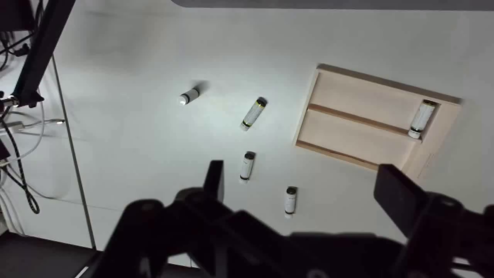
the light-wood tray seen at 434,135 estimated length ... 28.7 centimetres.
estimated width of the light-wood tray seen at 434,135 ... 19.5 centimetres.
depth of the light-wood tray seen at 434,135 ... 57.2 centimetres.
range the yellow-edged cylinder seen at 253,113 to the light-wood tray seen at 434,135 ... 37.5 centimetres.
